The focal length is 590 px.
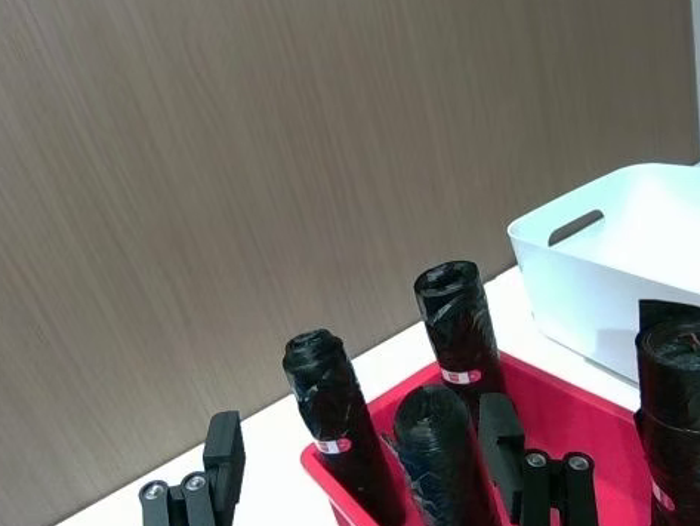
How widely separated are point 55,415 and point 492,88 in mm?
561

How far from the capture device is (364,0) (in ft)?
1.857

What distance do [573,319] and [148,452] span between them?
41.8 cm

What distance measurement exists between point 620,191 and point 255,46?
405mm

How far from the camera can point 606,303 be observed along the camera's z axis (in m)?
0.472

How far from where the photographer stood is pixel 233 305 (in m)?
0.577

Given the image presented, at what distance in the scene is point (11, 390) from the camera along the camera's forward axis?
1.639 ft

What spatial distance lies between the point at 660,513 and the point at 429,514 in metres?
0.129

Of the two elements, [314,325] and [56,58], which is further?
[314,325]

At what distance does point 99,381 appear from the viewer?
53.3cm

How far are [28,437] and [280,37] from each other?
0.427 meters

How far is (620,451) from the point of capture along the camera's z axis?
0.388 meters

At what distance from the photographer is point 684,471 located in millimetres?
287

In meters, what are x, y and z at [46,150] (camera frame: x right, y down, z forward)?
(-0.250, -0.093, 0.469)

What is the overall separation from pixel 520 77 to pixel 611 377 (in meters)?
0.357

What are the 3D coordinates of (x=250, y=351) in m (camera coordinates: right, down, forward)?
(-0.101, 0.090, 0.597)

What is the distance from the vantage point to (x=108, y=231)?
50.6cm

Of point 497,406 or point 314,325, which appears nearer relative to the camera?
point 497,406

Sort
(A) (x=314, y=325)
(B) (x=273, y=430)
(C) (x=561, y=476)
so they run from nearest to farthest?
(C) (x=561, y=476), (B) (x=273, y=430), (A) (x=314, y=325)

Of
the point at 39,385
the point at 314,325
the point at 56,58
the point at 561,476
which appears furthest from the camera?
the point at 314,325

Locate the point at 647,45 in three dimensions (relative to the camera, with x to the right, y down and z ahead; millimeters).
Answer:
(394, -288, 760)

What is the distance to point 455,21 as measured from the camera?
2.028 feet

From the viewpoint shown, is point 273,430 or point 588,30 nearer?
point 273,430
